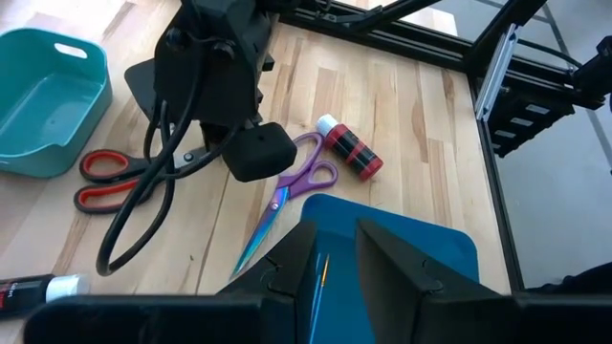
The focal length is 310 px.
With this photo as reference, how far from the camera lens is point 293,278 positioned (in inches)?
2.52

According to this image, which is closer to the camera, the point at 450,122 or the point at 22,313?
the point at 22,313

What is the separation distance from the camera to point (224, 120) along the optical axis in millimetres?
203

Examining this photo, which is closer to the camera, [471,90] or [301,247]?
[301,247]

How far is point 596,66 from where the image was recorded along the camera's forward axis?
556 mm

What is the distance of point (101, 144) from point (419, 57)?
505 millimetres

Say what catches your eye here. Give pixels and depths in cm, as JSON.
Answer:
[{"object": "red-handled scissors", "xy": [122, 178], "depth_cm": 32.8}]

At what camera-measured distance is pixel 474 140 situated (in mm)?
485

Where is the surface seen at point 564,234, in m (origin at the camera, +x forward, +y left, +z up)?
(1.485, -1.240, -0.288)

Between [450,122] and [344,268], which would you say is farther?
[450,122]

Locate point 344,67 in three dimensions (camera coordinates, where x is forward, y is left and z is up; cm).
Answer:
(50.0, -5.8, 17.4)

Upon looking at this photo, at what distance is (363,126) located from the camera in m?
0.448

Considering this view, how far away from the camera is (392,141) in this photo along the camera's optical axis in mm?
446

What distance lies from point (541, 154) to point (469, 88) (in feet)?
5.098

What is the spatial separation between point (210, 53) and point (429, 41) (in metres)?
0.509

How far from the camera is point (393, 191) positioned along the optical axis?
406mm

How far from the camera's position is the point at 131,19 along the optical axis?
0.449m

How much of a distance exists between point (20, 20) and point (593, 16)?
3857mm
